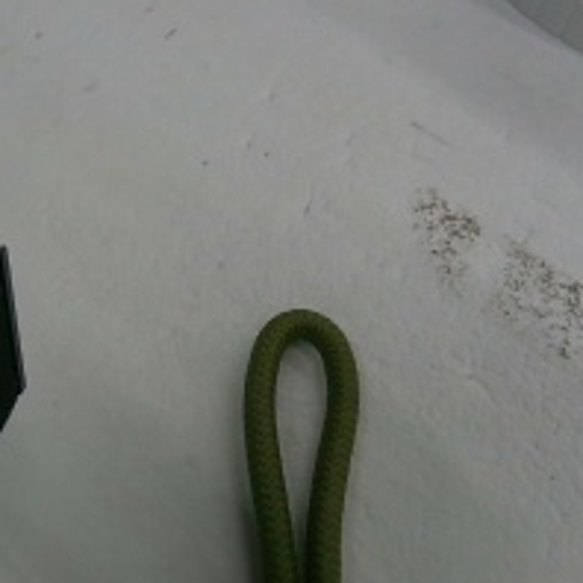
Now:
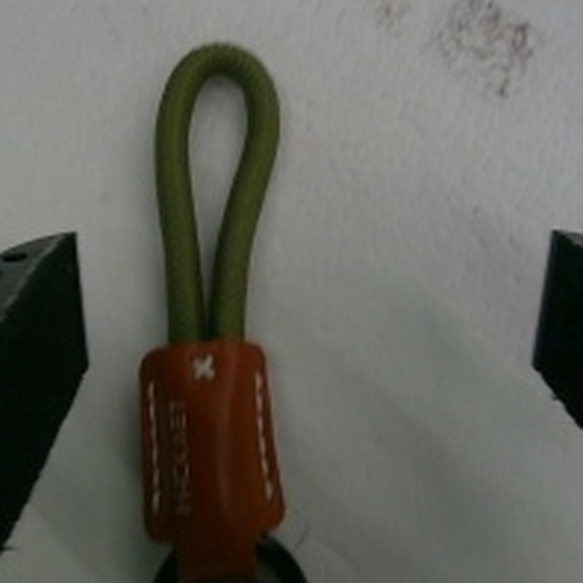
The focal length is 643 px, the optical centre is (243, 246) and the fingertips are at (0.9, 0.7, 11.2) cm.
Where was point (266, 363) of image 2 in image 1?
out of view
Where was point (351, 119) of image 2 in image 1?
[424, 380]
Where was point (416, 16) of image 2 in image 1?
[475, 275]
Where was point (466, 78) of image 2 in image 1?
[528, 337]
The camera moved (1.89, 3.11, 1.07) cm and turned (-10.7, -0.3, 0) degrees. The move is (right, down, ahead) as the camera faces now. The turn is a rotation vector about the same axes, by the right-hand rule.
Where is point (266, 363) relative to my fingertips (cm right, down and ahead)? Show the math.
In image 1: out of view, so can't triangulate
Depth ≈ 12.4 cm
Right of the camera = (x − centre x) × depth / focal length = (266 − 243) × 12.4 / 643 = 0.4 cm
Down from the camera = (y − centre y) × depth / focal length = (363 − 246) × 12.4 / 643 = 2.3 cm
Offset = (right, down, depth) − fingertips = (0.4, 2.3, 12.4) − (0.9, 0.7, 11.2) = (-0.5, 1.6, 1.2) cm
Is that point where the fingertips would close? no
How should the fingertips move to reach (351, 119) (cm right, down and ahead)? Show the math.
In image 1: (424, 380)
Lens distortion: small
Corrected for the turn = (424, 380) rotated by (10.7, 0.3, 0) degrees = (424, 258)
Disparity in y = 258 − 119 = 139 px
Pixels from centre = 258 − 246 = 12 px
Depth = (focal length × move down − pixels from centre × move ahead) / disparity = (643 × 3.11 − 12 × 1.07) / 139 = (1999.73 − 12.84) / 139 = 1986.89 / 139 = 14.3 cm
Right of the camera = (x − centre x) × depth / focal length = (351 − 243) × 14.3 / 643 = 2.4 cm
Down from the camera = (y − centre y) × depth / focal length = (119 − 246) × 14.3 / 643 = -2.8 cm
Offset = (right, down, depth) − fingertips = (2.4, -2.8, 14.3) − (0.9, 0.7, 11.2) = (1.5, -3.5, 3.1) cm
Is that point where the fingertips would close? no
